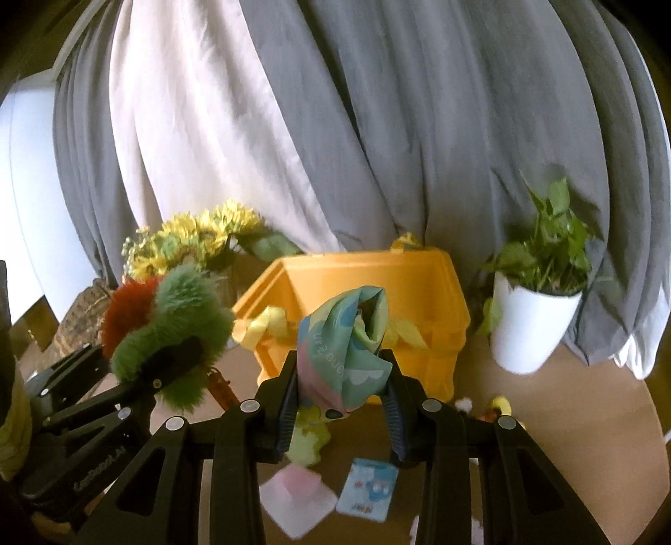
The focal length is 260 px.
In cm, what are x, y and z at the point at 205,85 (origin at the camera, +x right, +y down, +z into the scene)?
(-24.7, -37.5, 31.7)

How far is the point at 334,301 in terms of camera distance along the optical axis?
105 millimetres

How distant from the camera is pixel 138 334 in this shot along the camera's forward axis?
0.096 metres

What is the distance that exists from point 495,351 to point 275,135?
1.810 ft

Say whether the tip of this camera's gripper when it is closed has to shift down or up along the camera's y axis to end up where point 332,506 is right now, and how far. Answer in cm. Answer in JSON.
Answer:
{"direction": "down", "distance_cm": 20.4}

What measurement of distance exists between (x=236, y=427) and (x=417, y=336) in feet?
0.651

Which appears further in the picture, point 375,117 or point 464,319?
point 375,117

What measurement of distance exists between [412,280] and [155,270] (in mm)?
404

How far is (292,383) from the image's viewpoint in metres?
0.089

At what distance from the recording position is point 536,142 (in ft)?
0.799

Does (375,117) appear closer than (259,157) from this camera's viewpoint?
Yes

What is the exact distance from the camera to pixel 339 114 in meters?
0.320

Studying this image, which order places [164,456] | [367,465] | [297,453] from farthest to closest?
[297,453]
[367,465]
[164,456]

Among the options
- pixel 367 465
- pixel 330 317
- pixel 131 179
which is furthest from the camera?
pixel 131 179

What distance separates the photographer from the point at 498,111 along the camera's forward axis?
281mm

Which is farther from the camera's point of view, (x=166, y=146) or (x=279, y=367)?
(x=166, y=146)

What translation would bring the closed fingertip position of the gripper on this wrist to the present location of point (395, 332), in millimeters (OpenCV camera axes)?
(53, 6, 113)

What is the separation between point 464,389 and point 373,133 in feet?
1.320

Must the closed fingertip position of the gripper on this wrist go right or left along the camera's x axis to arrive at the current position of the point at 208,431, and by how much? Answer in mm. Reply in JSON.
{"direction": "left", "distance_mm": 42}

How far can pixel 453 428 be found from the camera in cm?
6.2

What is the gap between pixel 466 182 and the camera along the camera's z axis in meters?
0.310

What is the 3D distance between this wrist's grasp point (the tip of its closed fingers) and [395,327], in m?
0.123

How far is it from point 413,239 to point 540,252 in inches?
7.82

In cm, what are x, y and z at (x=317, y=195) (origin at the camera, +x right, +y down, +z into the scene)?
(-4.4, -18.9, 50.3)

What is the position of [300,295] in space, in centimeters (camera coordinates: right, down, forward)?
(-7.2, 1.3, 47.7)

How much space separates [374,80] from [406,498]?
1.778 feet

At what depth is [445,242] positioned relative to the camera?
39.1cm
